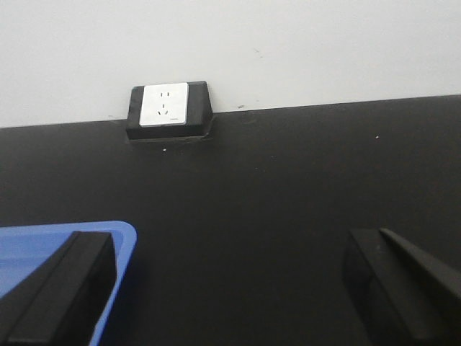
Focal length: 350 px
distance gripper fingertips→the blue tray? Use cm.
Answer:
Around 40.0 centimeters to the blue tray.
